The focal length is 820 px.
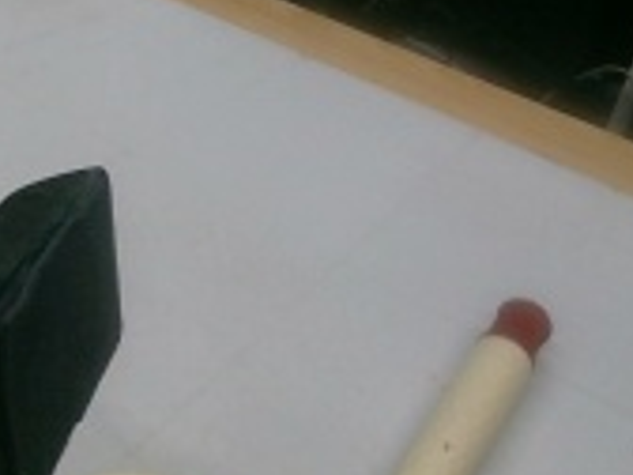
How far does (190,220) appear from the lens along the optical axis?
0.361 meters

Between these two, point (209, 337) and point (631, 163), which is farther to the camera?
point (631, 163)

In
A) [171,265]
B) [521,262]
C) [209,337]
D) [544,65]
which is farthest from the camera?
[544,65]

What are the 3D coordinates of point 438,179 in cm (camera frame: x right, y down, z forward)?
(6.2, -3.0, 41.5)

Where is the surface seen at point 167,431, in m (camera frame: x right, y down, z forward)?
(-0.049, 0.063, 0.273)

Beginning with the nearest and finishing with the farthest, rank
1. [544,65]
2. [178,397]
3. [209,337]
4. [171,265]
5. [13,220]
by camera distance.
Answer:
[13,220], [178,397], [209,337], [171,265], [544,65]

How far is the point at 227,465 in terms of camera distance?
0.266 metres

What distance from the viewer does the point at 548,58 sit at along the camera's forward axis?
185.2 centimetres

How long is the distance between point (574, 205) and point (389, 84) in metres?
0.159

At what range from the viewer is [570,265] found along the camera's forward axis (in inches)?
14.78

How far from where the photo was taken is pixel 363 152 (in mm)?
424

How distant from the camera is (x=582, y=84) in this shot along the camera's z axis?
5.904 ft

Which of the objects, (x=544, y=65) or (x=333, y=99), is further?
(x=544, y=65)

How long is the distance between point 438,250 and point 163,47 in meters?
0.221

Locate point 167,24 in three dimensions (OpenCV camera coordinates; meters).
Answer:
(-0.093, -0.134, 0.509)

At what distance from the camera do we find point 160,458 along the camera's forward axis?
0.870 ft

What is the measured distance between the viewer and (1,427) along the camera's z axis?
0.071 meters

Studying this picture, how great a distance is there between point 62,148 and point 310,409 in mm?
185

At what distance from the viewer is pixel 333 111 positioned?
0.454 m

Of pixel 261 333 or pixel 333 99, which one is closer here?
pixel 261 333

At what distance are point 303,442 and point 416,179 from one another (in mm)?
175

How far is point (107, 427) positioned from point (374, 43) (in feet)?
1.228
